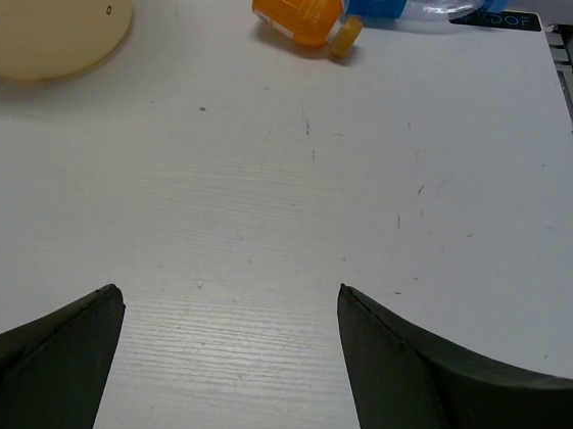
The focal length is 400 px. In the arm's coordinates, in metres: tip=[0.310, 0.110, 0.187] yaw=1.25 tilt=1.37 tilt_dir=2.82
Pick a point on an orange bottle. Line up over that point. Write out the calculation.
Orange bottle: at (308, 20)
Going straight down, the gripper lands at: (240, 380)
Error right in the picture ≈ 0.070 m
Error up in the picture ≈ 0.357 m
Picture right, in the arm's axes = (cos(yaw), sin(yaw)) = (cos(1.25), sin(1.25)) = (0.315, 0.949)
Picture up, in the arm's axes = (-sin(yaw), cos(yaw)) = (-0.949, 0.315)
Move = error right * picture right + error up * picture up = 0.070 * (0.315, 0.949) + 0.357 * (-0.949, 0.315) = (-0.317, 0.179) m
Goal = tip + move = (0.310, 0.110) + (-0.317, 0.179) = (-0.007, 0.289) m
Length of the move = sqrt((-0.317)^2 + 0.179^2) = 0.364 m
Lined up already (within 0.02 m)? 0.364 >= 0.02, so no
